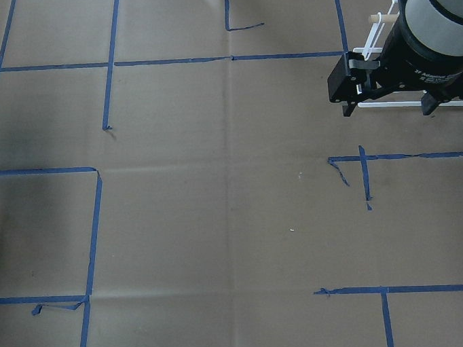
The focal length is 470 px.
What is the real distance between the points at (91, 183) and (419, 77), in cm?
62.8
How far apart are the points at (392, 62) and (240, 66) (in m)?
0.571
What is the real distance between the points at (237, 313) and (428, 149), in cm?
45.6
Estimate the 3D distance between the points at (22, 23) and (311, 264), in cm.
80.6
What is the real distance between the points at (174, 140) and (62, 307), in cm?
35.6
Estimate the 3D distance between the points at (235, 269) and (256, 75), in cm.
39.6
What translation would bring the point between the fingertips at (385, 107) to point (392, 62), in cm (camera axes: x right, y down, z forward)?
-3.8, -2.4, -12.7
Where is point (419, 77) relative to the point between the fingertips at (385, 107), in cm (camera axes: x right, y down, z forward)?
-1.7, -0.8, -13.5
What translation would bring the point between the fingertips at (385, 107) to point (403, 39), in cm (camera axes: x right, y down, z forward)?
-3.9, -3.7, -15.4
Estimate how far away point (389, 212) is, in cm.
83.0
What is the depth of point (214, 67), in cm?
98.0
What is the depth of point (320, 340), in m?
0.749
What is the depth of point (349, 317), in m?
0.763
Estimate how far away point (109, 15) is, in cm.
104.5
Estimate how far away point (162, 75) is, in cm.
97.7
